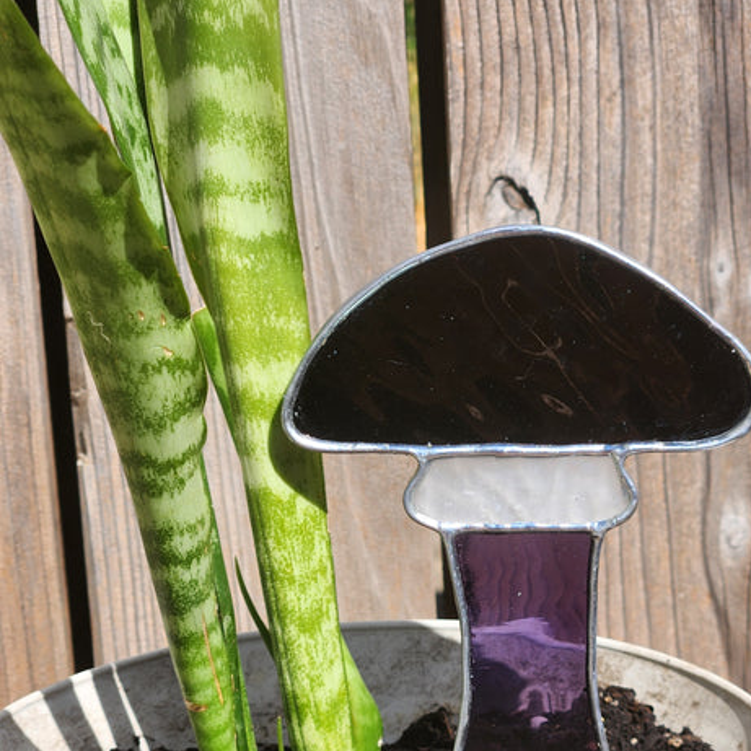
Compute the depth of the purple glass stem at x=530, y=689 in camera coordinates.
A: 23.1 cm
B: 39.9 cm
B: 39.9 cm
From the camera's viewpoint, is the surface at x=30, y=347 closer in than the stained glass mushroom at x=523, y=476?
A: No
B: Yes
A: No
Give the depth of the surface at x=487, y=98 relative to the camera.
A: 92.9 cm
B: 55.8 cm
B: 55.8 cm
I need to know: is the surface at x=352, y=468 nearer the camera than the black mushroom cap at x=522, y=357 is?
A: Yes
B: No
B: No
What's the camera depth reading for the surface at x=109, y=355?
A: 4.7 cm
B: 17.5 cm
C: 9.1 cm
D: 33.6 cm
D: 33.6 cm
